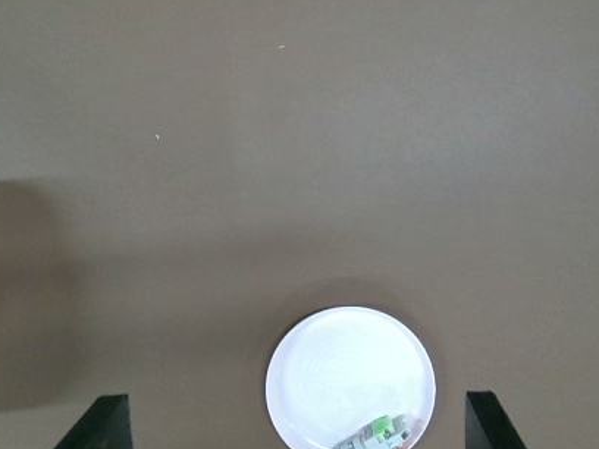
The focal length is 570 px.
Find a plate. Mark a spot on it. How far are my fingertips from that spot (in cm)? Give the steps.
Where the fingertips would meet: pixel (298, 404), depth ~ 16.4 cm
Plate: pixel (350, 367), depth ~ 62.2 cm
Ahead = object depth - fingertip depth = 62.2 - 16.4 = 45.8 cm
Right of the fingertips ~ 2.7 cm
Down from the fingertips ~ 12.7 cm
Total distance = sqrt(ahead**2 + right**2 + down**2) = sqrt(45.8**2 + 2.7**2 + 12.7**2) = 47.6 cm
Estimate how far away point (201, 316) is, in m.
0.630
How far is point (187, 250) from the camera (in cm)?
62.7
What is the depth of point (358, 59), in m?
0.617
